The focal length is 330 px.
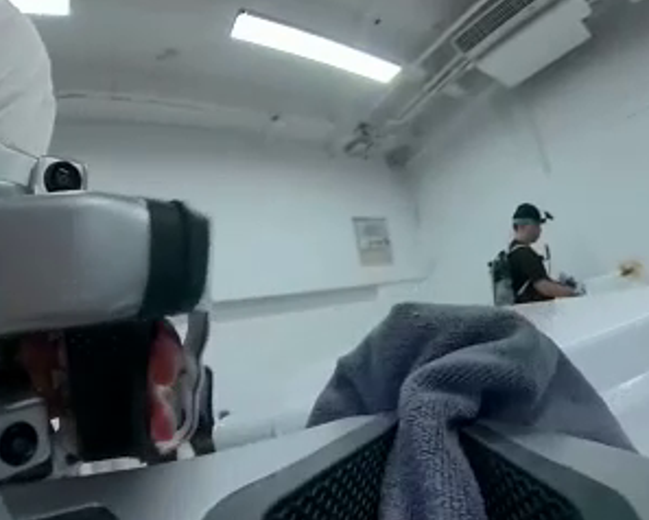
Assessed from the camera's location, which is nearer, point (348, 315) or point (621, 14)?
point (621, 14)

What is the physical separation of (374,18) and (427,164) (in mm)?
1822

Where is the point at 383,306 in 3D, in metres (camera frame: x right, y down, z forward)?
(0.619, 0.509, 3.507)

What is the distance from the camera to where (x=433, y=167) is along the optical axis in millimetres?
3648

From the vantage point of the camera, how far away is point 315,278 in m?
3.274

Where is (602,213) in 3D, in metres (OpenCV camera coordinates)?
(2.105, -0.379, 1.941)

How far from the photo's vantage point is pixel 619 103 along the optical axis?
171.8 centimetres

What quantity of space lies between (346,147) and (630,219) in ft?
9.693

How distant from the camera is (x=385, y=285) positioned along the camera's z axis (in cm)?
356.8

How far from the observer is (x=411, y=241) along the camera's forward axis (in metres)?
3.834

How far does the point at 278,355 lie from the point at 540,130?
3.120 metres

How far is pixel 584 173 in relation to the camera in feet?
6.736

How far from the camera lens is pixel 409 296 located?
3.655 m

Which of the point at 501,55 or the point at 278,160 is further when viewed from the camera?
the point at 278,160

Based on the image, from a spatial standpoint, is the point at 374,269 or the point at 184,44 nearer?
the point at 184,44

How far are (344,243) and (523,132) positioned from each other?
2.111m

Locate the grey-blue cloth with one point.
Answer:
(431,427)

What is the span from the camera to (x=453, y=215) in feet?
11.174
